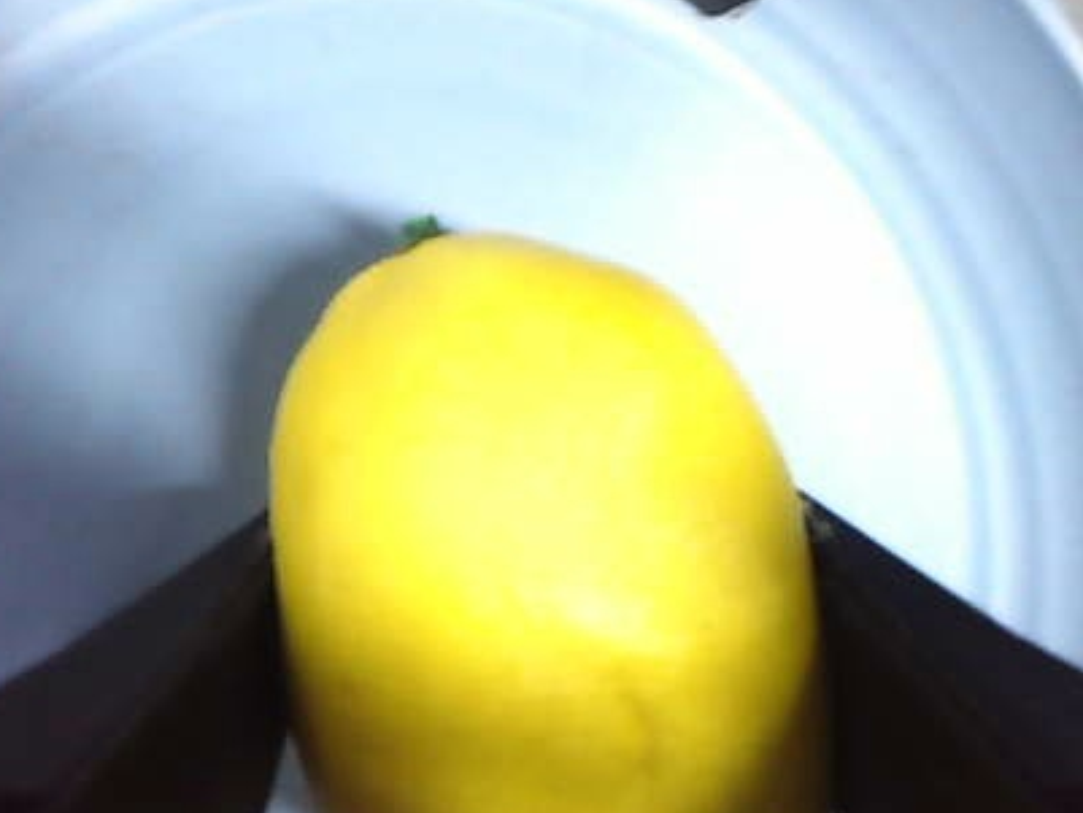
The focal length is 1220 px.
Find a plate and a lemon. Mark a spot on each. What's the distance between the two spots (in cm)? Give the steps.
Plate: pixel (87, 28), depth: about 17.5 cm
Lemon: pixel (544, 555), depth: about 9.9 cm
Offset in the image plane: about 8.7 cm
Depth offset = 17.5 - 9.9 = 7.6 cm
Straight-line distance = sqrt(offset in the image plane^2 + depth offset^2) = sqrt(8.7^2 + 7.6^2) = 11.6 cm
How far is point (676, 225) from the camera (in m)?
0.200
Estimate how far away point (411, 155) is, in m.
0.192
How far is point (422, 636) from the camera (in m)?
0.100
